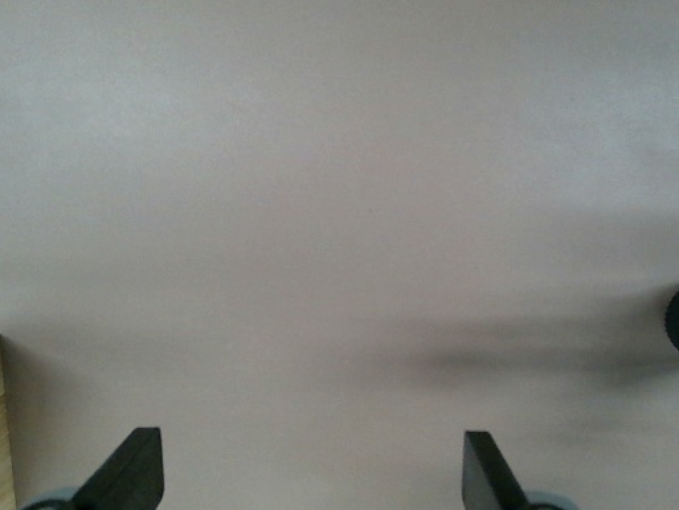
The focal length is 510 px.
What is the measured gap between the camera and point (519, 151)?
1.753ft

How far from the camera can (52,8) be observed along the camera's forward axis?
1.764 ft

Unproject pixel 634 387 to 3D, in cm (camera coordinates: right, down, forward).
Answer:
(33.4, 15.0, 56.8)

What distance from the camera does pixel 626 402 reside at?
571 mm

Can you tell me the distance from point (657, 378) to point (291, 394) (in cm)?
41.5

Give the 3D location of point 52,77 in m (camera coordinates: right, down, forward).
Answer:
(-0.307, -0.189, 0.549)

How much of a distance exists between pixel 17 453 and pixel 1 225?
27.8 centimetres

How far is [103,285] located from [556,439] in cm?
54.7

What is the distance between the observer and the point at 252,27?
1.737ft

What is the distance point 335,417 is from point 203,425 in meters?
0.16

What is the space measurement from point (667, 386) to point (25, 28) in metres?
0.80

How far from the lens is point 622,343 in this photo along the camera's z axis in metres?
0.56

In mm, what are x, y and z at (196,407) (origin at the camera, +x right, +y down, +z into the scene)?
(-167, 178, 602)

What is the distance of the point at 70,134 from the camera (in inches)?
21.97

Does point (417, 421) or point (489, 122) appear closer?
point (489, 122)

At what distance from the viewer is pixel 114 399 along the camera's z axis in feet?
1.99

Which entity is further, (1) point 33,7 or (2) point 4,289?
(2) point 4,289

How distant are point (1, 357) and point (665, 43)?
80.7 centimetres

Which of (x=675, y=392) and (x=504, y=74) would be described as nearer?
(x=504, y=74)

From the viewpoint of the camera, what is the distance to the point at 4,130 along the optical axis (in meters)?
0.56

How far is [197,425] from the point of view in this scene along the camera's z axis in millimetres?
605
